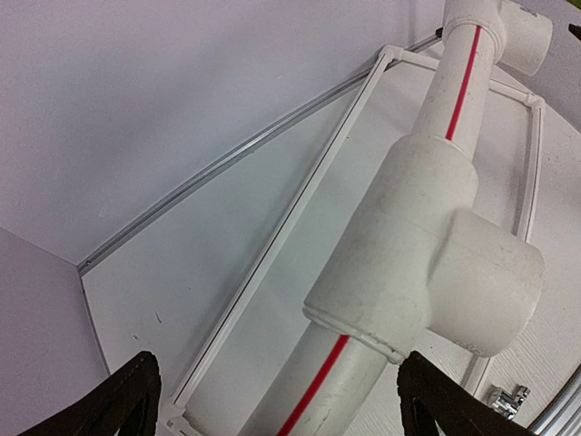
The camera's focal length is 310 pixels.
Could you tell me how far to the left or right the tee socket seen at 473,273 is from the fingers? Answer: 0.047 m right
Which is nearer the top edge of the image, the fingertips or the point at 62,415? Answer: the fingertips
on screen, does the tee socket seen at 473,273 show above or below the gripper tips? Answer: above
